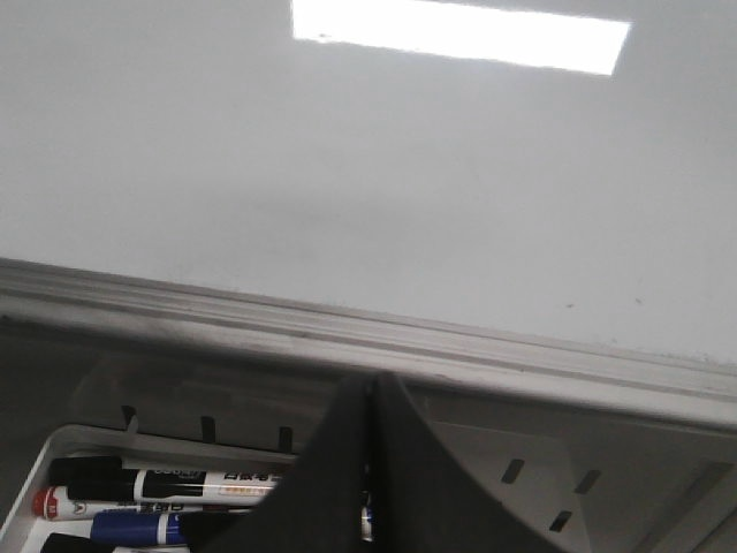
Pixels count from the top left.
Not the pixel distance, the real one: how far is the red cap at (40,501) from the spot at pixel (418,474), in millimeters? Looks like 226 millimeters.
Say the depth of the rail at (173,304). (Unit: millimeters) Around 191 millimeters.
Quick one: depth of the red cap at (40,501), in millimeters? Its depth is about 236 millimeters.
Work out whether the spot at pixel (418,474) or the spot at pixel (40,264) is the more distant one. The spot at pixel (40,264) is further away.
Relative to the camera, is the spot at pixel (351,263) nearer than the spot at pixel (605,92)? yes
i need the depth for the spot at pixel (539,129)
(Unit: millimeters) Its depth is about 233 millimeters.
